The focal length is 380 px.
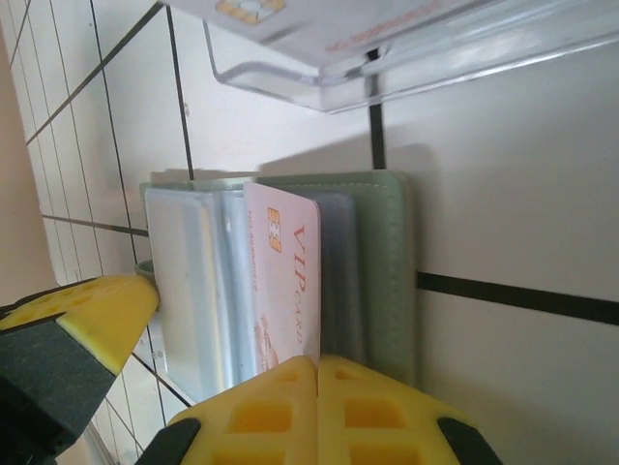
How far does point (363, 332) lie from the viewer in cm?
9.0

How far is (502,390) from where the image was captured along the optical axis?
0.076 m

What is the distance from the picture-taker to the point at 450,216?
0.078 meters

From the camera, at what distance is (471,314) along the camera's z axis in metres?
0.078

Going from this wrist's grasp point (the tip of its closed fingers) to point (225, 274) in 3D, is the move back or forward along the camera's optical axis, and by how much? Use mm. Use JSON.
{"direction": "forward", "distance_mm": 40}

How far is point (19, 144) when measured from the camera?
1.763ft

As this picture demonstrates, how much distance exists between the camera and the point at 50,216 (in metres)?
0.483

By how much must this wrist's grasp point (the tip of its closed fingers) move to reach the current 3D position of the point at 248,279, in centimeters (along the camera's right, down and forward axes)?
(-2.2, -2.1, 3.1)

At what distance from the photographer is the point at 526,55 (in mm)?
62

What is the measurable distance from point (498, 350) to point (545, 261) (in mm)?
21

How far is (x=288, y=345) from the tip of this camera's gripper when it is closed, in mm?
11

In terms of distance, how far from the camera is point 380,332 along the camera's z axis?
88 millimetres

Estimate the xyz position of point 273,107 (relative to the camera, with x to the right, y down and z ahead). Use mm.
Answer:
(-11, -38, 113)

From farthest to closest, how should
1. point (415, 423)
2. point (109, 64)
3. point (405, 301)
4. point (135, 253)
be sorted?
1. point (135, 253)
2. point (109, 64)
3. point (405, 301)
4. point (415, 423)

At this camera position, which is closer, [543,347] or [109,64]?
[543,347]

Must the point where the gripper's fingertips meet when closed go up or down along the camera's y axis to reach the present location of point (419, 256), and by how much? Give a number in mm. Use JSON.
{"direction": "up", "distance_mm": 30}

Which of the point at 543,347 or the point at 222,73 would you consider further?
the point at 222,73

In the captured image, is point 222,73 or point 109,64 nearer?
point 222,73

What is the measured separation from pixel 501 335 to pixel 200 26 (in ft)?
0.447

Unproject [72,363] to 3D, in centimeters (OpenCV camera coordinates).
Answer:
(-9.9, 5.3, 15.8)

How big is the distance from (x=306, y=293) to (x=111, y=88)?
200 millimetres

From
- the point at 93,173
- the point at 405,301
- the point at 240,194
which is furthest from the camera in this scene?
the point at 93,173

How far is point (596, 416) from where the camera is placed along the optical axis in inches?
2.54

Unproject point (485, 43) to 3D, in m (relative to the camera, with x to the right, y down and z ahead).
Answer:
(0.031, -0.034, 0.066)

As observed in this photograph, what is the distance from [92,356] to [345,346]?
124mm

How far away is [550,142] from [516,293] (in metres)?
0.027
